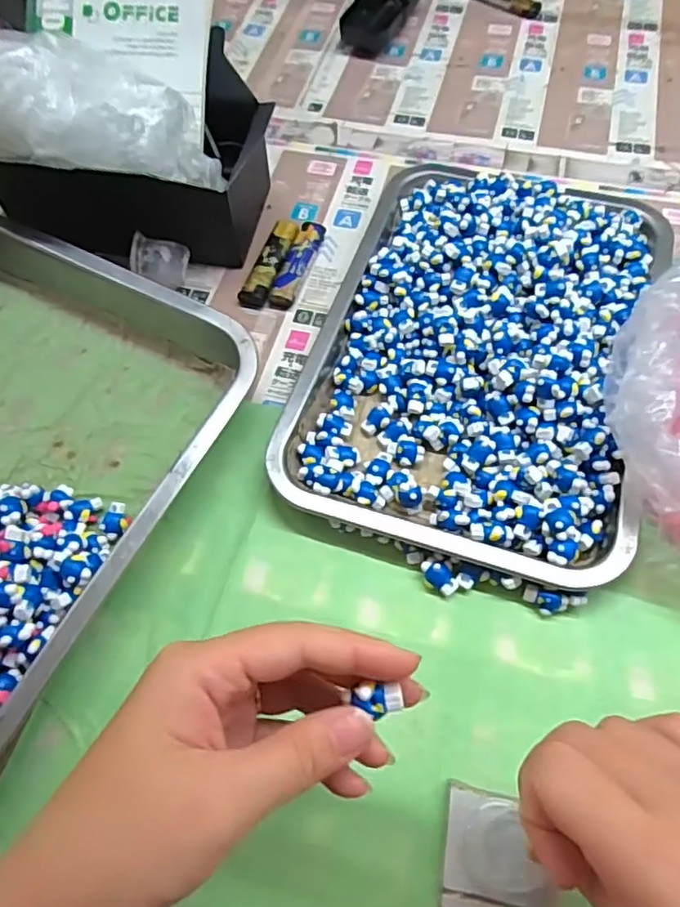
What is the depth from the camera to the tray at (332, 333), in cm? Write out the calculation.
Opposite edges: (585, 190), (468, 563)
Physical size across the line of sight ≈ 25.5 cm
Apparent size = √((585 - 468)² + (563 - 190)²) = 391 px
Focal length ≈ 600 px
Distance = focal length × physical size / apparent size = 600 × 25.5 / 391 = 39.1 cm
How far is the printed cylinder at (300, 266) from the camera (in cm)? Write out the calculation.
Opposite edges: (317, 223), (274, 309)
Physical size across the line of sight ≈ 7.2 cm
Apparent size = √((317 - 274)² + (309 - 223)²) = 96 px
Distance = focal length × physical size / apparent size = 600 × 7.2 / 96 = 45.0 cm
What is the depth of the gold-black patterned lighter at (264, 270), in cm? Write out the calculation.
Opposite edges: (290, 220), (247, 308)
Physical size across the line of sight ≈ 7.4 cm
Apparent size = √((290 - 247)² + (308 - 220)²) = 98 px
Distance = focal length × physical size / apparent size = 600 × 7.4 / 98 = 45.3 cm
